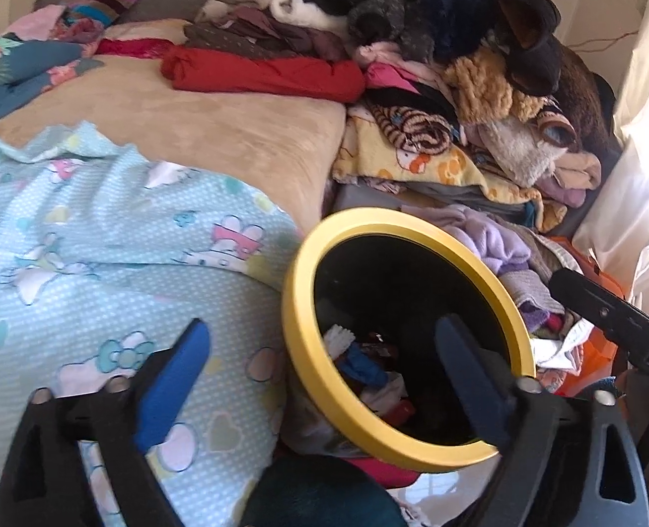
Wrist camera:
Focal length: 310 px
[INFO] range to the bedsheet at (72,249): 214 millimeters.
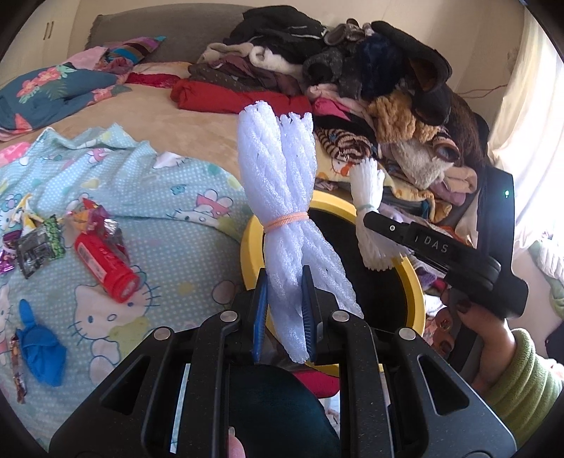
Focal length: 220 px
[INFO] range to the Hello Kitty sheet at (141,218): 236 millimeters.
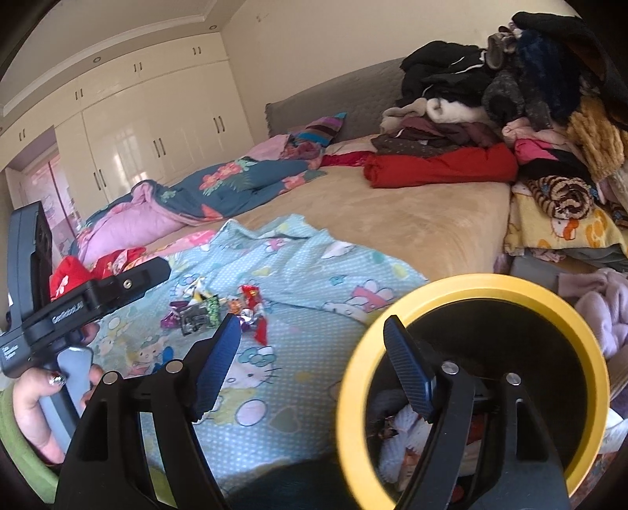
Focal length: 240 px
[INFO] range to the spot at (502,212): 510 millimeters.
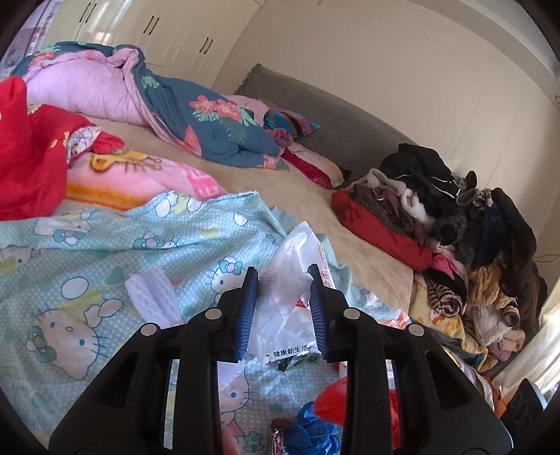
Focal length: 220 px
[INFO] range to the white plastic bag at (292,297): 105 millimeters.
